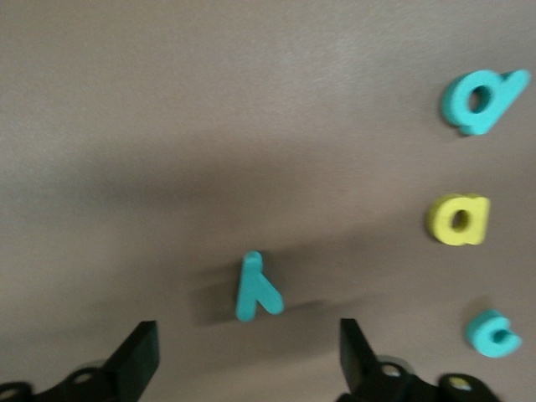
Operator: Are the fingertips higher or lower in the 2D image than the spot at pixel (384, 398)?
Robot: In the 2D image, the fingertips appear higher than the spot at pixel (384, 398).
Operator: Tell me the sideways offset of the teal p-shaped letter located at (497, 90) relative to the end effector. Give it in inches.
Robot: Around 4.3 inches right.
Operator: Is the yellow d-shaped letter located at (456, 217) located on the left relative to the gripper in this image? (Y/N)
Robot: N
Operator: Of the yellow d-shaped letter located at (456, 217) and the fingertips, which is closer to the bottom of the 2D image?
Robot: The fingertips are closer to the bottom edge than the yellow d-shaped letter located at (456, 217).
